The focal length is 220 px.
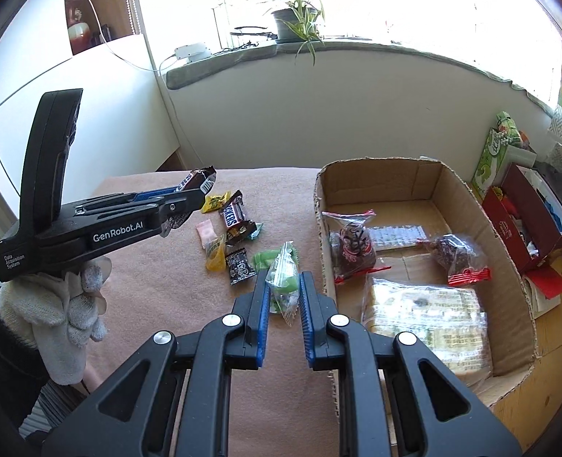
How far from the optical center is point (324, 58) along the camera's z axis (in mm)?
482

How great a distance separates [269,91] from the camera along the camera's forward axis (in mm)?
589

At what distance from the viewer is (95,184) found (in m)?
0.476

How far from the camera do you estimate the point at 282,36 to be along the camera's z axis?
0.480m

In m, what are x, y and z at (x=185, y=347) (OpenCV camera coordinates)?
(-0.033, 0.042, 0.066)

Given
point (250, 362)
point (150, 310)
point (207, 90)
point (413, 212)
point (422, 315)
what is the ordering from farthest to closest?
point (207, 90) > point (413, 212) > point (150, 310) > point (422, 315) > point (250, 362)

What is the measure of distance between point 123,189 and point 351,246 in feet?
1.595

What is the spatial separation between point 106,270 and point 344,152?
28.44 inches

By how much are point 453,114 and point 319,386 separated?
77.9 cm

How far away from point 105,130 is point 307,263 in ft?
2.245

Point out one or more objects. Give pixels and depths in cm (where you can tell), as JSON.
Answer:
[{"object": "large pale bag", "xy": [426, 318], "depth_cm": 13.1}, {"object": "clear-wrapped green sweet", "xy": [283, 282]}, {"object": "black candy", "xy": [240, 270], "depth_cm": 22.5}, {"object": "pink packet", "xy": [204, 232], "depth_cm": 28.1}, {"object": "yellow jelly pouch", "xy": [215, 253], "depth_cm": 23.8}, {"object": "green candy", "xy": [263, 257], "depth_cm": 23.9}]

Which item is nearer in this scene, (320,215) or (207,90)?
(320,215)

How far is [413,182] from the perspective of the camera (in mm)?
246

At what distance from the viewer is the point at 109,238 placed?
0.306 feet

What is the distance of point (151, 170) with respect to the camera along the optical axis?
0.697 metres

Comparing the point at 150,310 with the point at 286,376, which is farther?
the point at 150,310

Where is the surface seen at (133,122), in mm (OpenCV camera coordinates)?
(-495, -348, 570)

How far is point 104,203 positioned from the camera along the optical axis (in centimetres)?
14.6
